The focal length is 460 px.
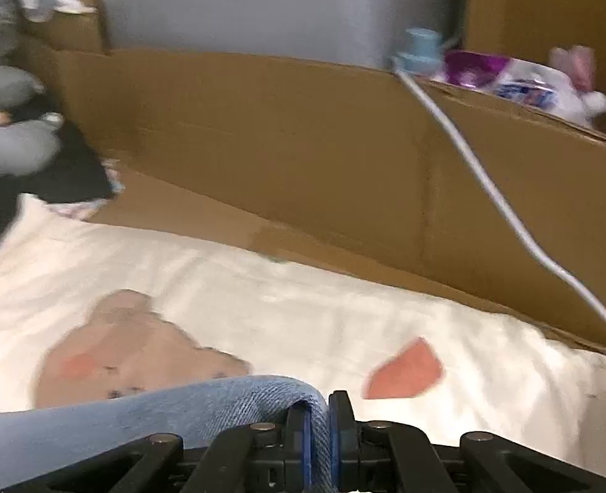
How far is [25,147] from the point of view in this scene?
61.7cm

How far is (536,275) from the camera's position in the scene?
1.354 ft

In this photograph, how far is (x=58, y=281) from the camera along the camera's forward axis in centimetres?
52.2

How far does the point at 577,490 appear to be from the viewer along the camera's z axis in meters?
0.061

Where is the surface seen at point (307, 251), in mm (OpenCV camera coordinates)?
(6, 6, 567)

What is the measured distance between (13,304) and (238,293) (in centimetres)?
29.0

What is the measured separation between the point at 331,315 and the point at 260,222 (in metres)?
0.205

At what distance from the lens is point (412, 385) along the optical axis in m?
0.390

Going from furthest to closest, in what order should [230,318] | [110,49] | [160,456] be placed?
[110,49], [230,318], [160,456]

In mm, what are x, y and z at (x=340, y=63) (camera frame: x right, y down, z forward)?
(38, -192, 458)

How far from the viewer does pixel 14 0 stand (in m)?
0.597

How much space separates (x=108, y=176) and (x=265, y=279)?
1.251 ft

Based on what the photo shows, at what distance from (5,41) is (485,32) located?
801 mm

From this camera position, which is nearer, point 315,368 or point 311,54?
point 315,368

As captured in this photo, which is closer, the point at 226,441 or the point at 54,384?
the point at 226,441

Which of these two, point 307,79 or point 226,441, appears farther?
point 307,79

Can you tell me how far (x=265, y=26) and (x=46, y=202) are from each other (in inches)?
15.74

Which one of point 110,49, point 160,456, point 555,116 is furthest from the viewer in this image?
point 110,49

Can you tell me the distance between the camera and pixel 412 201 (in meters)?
0.472

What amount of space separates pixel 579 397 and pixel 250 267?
14.55 inches

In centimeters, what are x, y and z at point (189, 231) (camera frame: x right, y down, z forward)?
(-15.4, -2.2, 62.0)

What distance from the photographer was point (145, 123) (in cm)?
68.7

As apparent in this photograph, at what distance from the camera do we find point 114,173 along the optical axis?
0.751m
